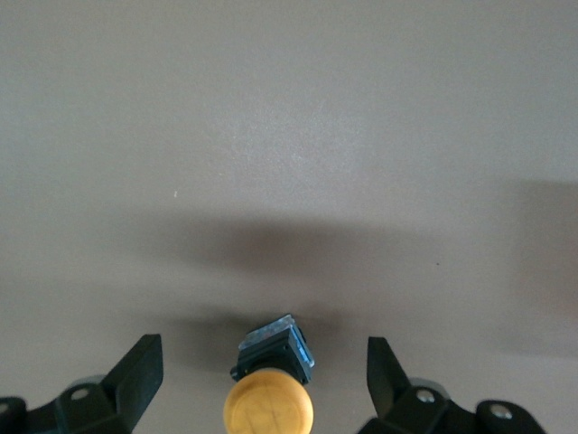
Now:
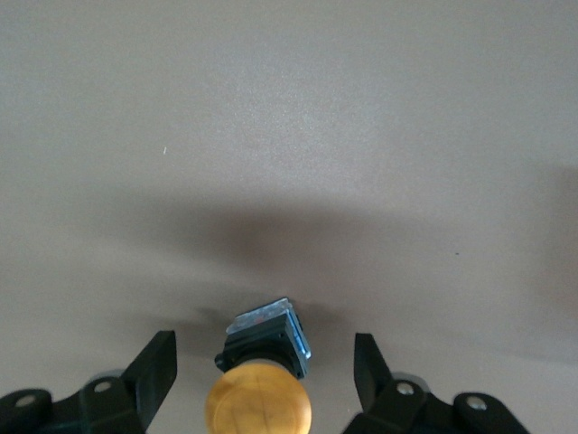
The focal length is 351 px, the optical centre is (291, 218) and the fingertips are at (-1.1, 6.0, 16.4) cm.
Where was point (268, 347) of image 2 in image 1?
[275, 357]
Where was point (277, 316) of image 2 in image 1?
[282, 330]
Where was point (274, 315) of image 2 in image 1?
[279, 330]
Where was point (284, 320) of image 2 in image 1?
[288, 334]
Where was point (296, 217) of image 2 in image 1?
[294, 238]
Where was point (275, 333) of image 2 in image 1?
[280, 345]
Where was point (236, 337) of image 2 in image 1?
[247, 352]
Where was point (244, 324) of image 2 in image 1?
[254, 340]
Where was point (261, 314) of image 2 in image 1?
[268, 330]
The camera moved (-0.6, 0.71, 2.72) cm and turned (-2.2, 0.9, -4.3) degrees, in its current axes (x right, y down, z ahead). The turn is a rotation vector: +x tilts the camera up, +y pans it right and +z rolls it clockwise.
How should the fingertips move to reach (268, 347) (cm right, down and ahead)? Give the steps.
Same point in image 1: (275, 357)
Lens distortion: small
With the camera's turn undone = (275, 357) rotated by (2.2, -0.9, 4.3) degrees = (260, 340)
Parallax in x = 260 - 268 = -8 px, too small to triangulate
Depth by eye: about 15.3 cm
Right of the camera = (x - centre x) * depth / focal length = (268 - 291) * 15.3 / 351 = -1.0 cm
Down from the camera = (y - centre y) * depth / focal length = (347 - 218) * 15.3 / 351 = 5.6 cm
From the fingertips = (right, down, depth) - fingertips = (-1.0, 5.6, 15.3) - (-1.1, 6.0, 16.4) = (0.1, -0.4, -1.1) cm
If I closed now, would that point be between the fingertips? yes
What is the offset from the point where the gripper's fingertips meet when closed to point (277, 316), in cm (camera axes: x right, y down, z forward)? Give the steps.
Same point in image 1: (282, 330)
Lens distortion: small
With the camera's turn undone = (282, 330) rotated by (2.2, -0.9, 4.3) degrees = (269, 314)
Parallax in x = 269 - 277 = -8 px, too small to triangulate
Depth by eye: about 17.6 cm
Right of the camera = (x - centre x) * depth / focal length = (277 - 291) * 17.6 / 351 = -0.7 cm
Down from the camera = (y - centre y) * depth / focal length = (316 - 218) * 17.6 / 351 = 4.9 cm
From the fingertips = (right, down, depth) - fingertips = (-0.7, 4.9, 17.6) - (-1.1, 6.0, 16.4) = (0.4, -1.1, 1.2) cm
If I closed now, would that point be between the fingertips? maybe
